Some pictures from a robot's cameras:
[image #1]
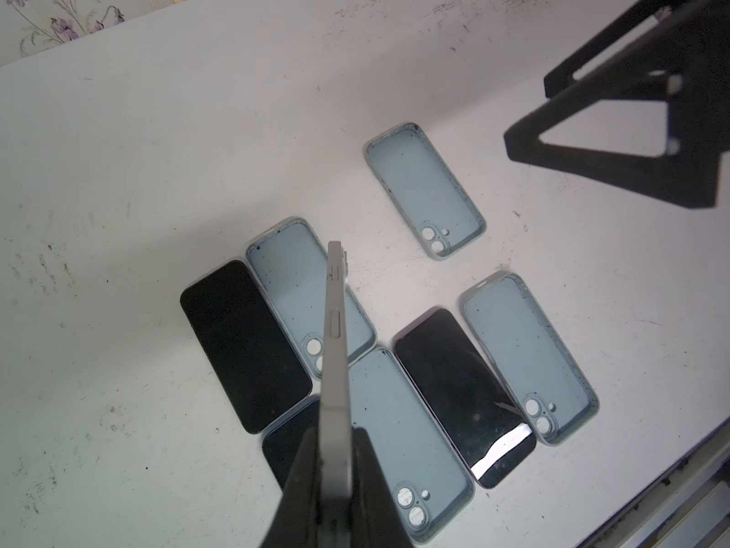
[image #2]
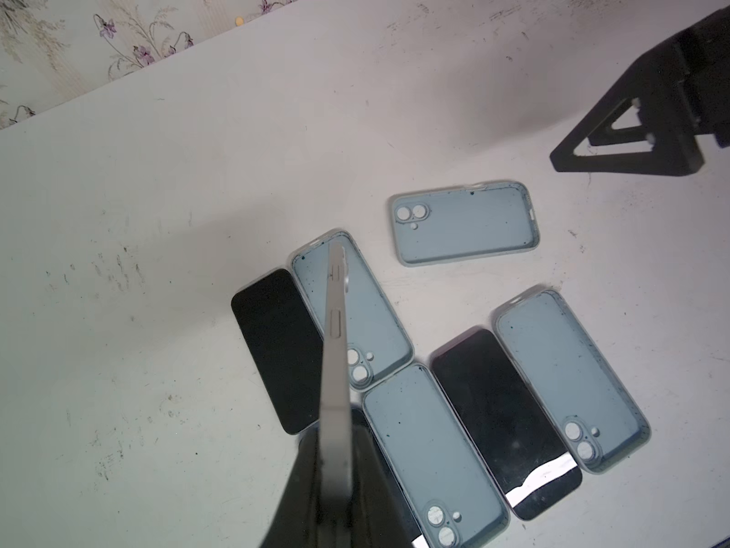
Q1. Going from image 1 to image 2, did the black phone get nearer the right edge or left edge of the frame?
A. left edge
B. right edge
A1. B

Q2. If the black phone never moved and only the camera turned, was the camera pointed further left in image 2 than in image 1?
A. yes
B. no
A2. A

